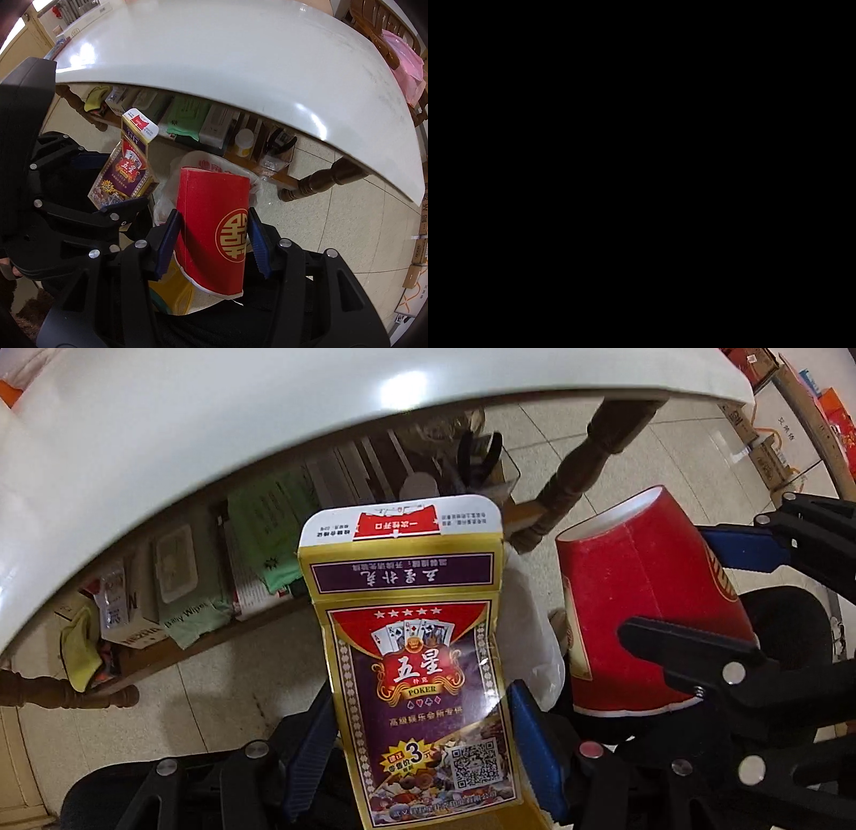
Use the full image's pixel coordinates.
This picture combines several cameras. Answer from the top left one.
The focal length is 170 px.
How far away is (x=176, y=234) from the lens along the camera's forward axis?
99 mm

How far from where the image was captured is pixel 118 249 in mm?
81

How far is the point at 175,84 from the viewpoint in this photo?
4.85 inches

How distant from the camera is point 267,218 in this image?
22.82 inches

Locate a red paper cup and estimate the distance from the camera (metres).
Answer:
(214, 230), 0.096 metres

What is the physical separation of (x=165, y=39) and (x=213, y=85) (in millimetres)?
101

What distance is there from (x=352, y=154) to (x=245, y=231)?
0.11 m

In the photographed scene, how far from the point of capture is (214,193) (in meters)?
0.10

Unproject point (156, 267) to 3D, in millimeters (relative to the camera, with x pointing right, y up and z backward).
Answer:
(-26, -43, -63)

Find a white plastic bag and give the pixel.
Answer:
[209, 166]

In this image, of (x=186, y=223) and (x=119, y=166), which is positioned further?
(x=119, y=166)

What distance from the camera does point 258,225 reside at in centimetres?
9.5

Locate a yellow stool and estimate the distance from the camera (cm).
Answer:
(174,294), 33.7 cm

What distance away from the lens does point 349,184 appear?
1.960 feet

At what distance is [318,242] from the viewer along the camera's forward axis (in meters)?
0.54

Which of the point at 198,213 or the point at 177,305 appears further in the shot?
the point at 177,305

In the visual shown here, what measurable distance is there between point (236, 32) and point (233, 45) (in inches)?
1.17

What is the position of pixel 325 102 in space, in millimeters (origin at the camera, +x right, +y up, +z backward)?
(95, 59, -108)

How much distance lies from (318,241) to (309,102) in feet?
2.17

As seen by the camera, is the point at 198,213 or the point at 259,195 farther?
the point at 259,195

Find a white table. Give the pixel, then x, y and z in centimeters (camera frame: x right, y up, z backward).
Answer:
(241, 67), at (2.3, 8.8, -11.7)
